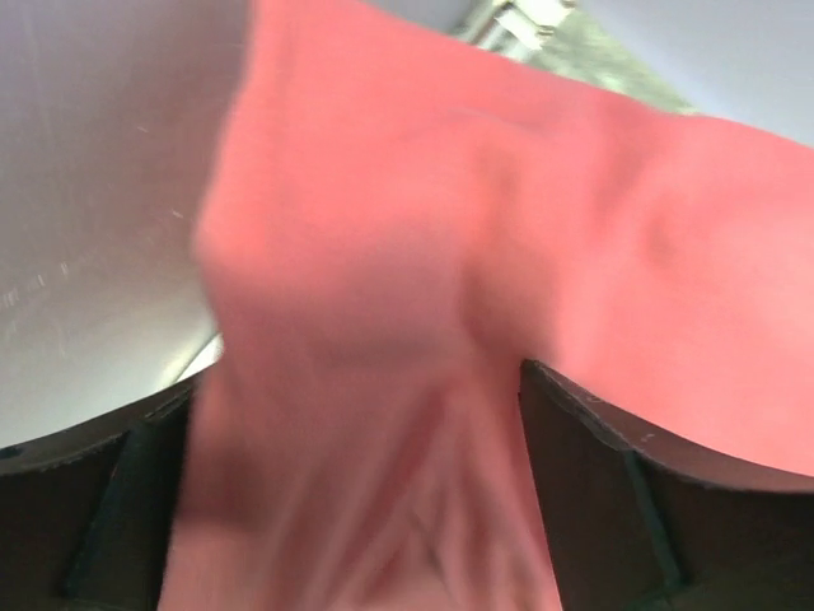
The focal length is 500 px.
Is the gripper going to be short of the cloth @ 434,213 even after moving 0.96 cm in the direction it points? yes
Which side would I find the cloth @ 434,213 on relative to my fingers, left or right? right
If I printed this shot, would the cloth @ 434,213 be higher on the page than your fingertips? yes
